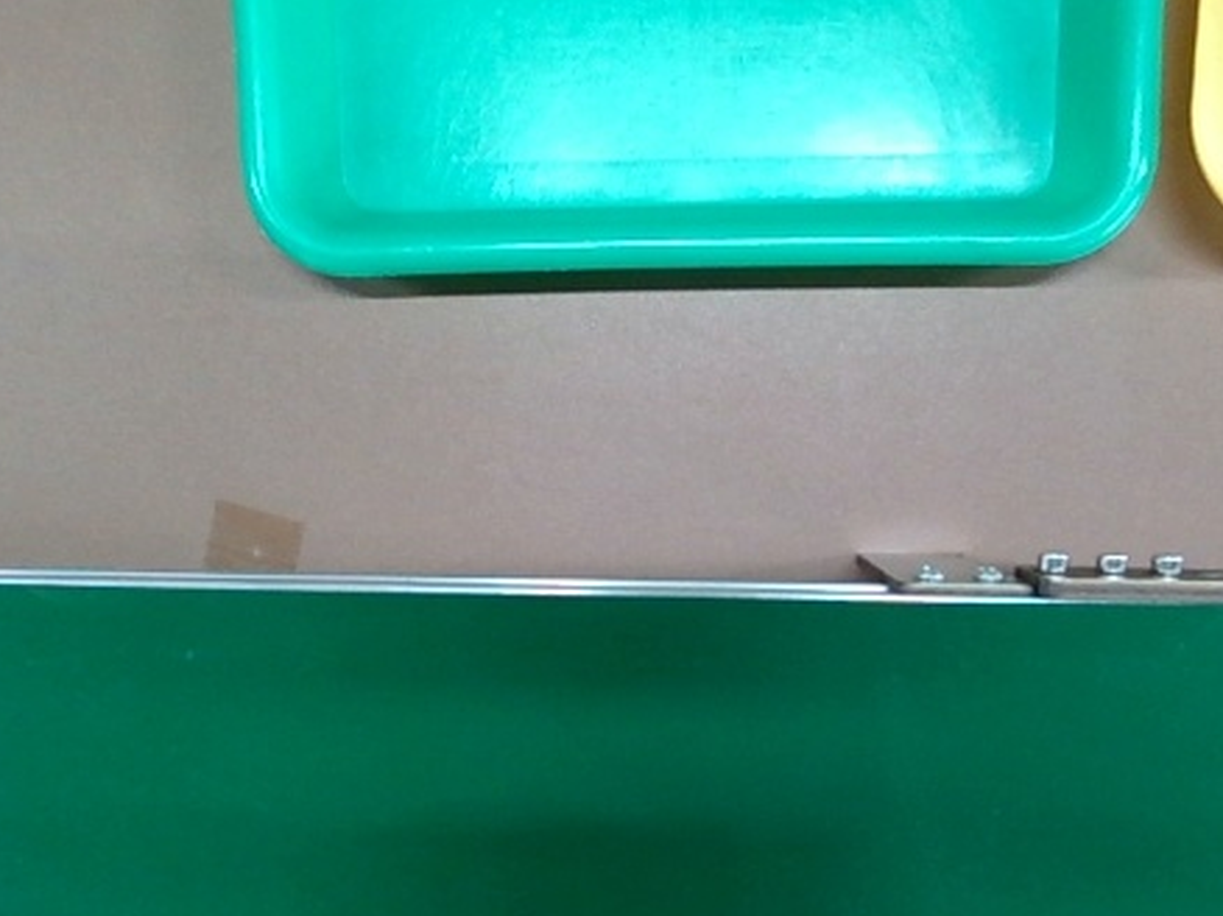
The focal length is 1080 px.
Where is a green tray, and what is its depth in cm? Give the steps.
Location: (487, 87)
Opposite edges: (241, 92), (1157, 92)
Span in the image = 1157 - 241 = 916 px
True span ≈ 25.1 cm
Distance from the camera = focal length · true span / span in the image = 1080 · 25.1 / 916 = 29.6 cm
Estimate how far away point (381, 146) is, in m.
0.321
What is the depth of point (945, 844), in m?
0.274
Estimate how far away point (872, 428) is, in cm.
32.8
